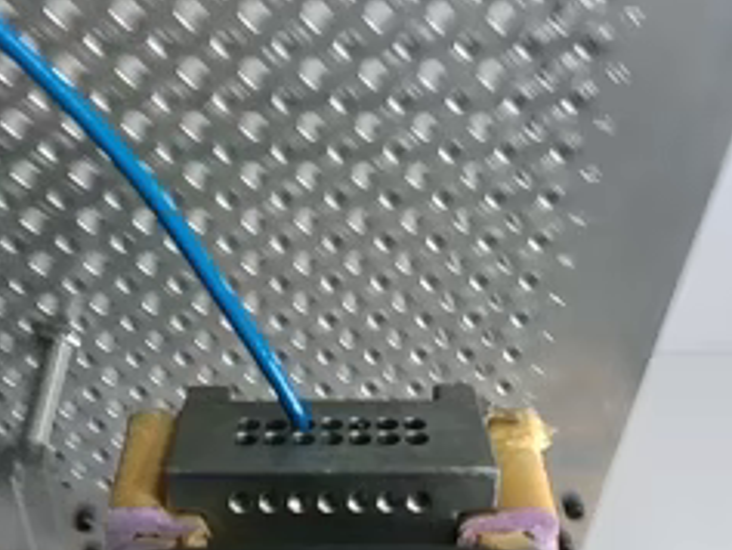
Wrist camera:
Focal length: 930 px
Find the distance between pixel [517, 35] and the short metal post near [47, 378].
~214 millimeters.
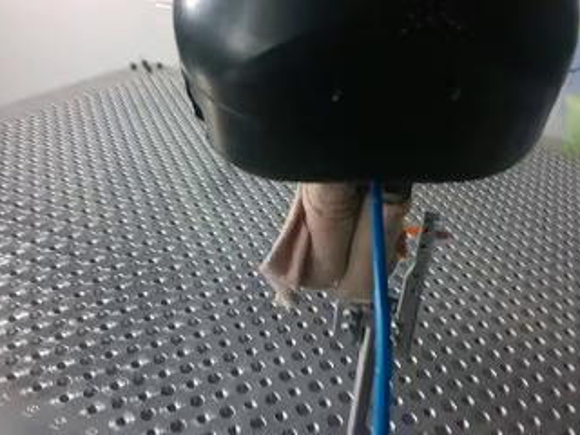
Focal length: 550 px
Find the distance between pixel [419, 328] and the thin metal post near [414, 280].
~212 millimeters.
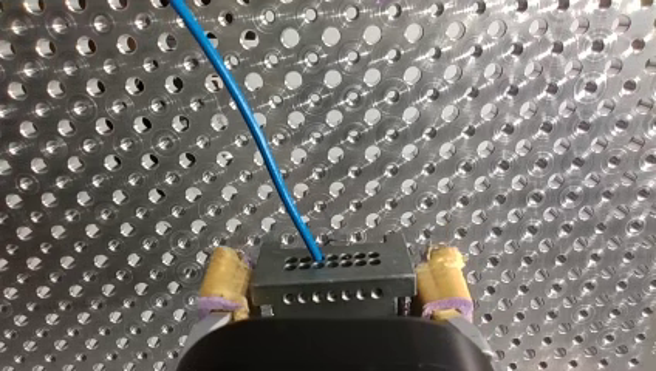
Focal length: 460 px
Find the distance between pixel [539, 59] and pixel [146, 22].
~203 millimeters.
